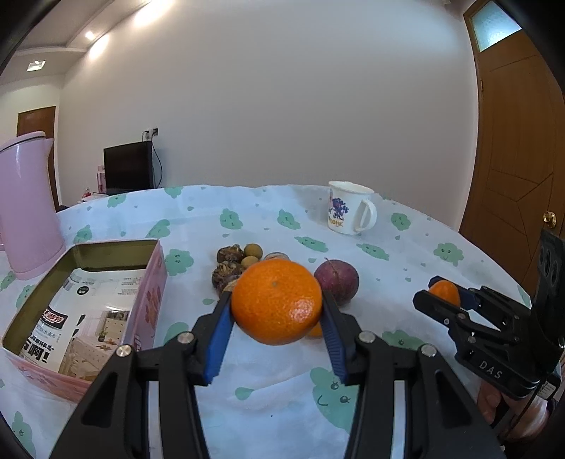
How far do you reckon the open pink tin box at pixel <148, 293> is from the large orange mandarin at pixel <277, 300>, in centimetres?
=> 14.4 cm.
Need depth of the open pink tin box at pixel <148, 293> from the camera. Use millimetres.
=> 172 mm.
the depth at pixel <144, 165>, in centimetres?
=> 146.0 cm.
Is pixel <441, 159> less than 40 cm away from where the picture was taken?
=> Nope.
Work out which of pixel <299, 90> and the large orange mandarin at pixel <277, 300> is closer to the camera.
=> The large orange mandarin at pixel <277, 300>.
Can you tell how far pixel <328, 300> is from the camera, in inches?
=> 4.1 in.
